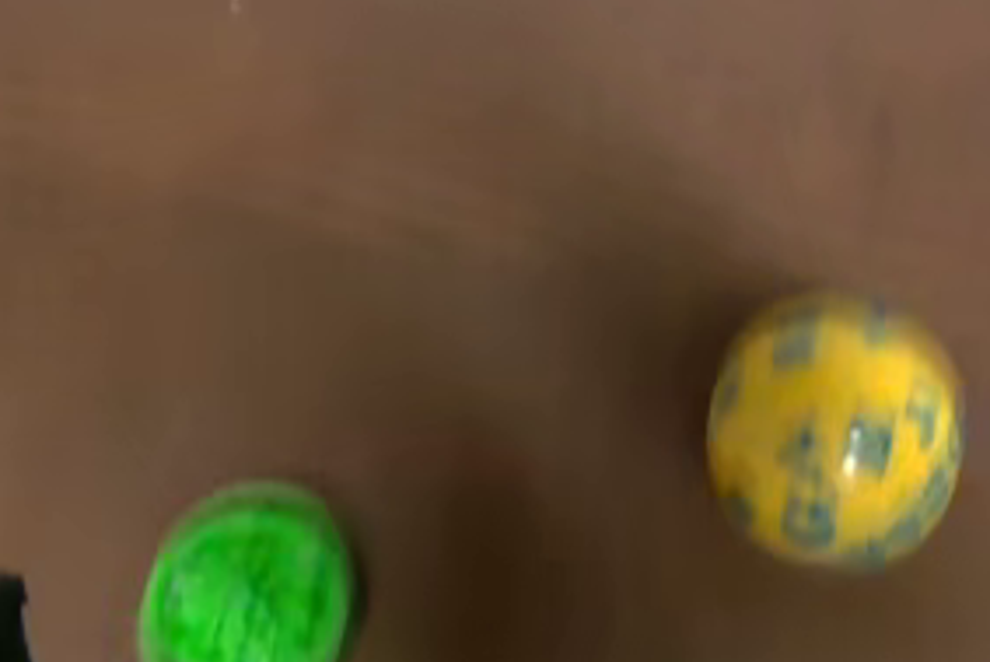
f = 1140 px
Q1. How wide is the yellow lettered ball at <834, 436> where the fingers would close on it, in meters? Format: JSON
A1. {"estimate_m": 0.062}

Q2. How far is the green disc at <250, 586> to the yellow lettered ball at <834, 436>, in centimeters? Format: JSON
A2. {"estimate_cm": 14.9}

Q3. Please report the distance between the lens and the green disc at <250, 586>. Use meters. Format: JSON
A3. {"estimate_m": 0.284}

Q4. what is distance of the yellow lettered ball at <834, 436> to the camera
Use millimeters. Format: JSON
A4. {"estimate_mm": 272}

